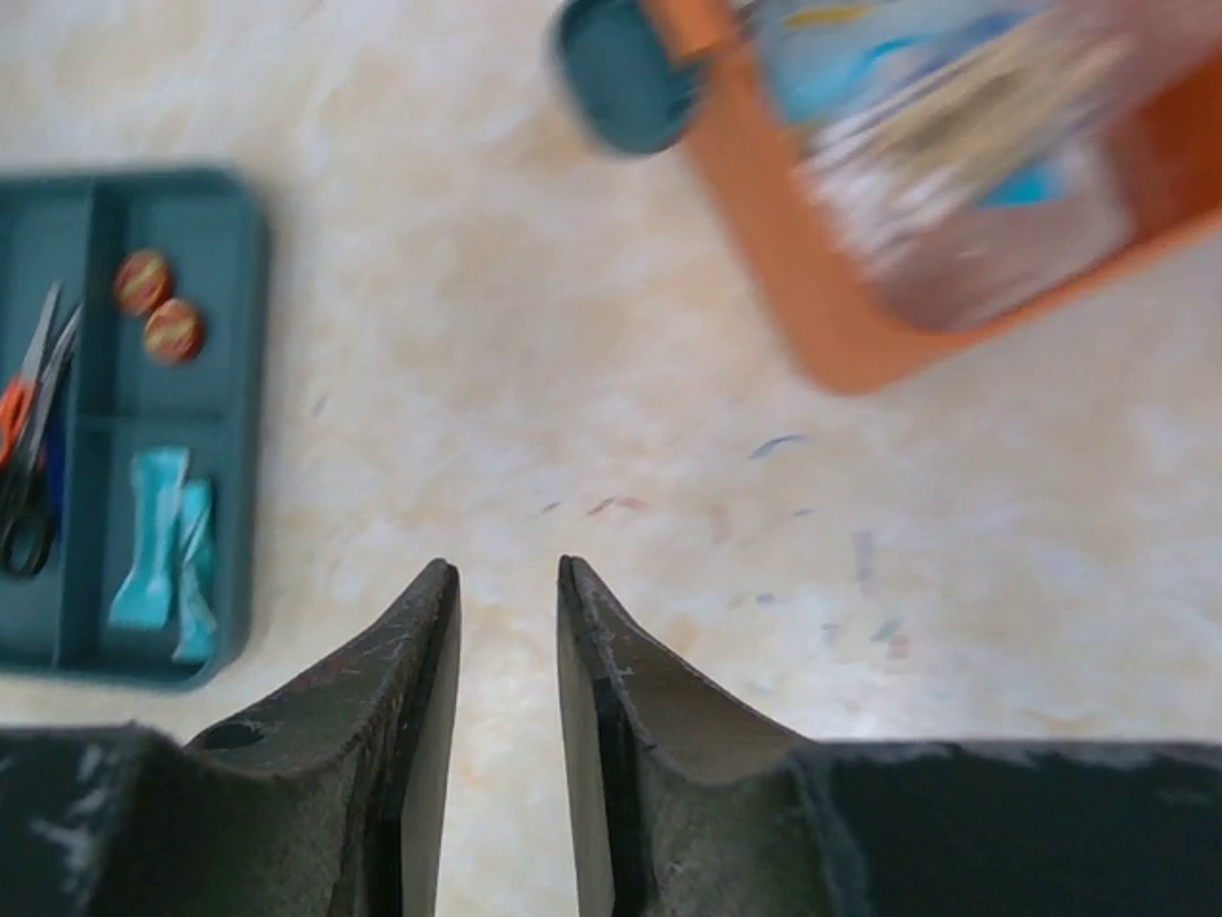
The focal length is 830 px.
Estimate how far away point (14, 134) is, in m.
0.388
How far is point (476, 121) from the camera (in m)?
0.347
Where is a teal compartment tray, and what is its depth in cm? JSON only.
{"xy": [31, 230], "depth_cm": 38.2}
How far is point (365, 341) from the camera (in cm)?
34.9
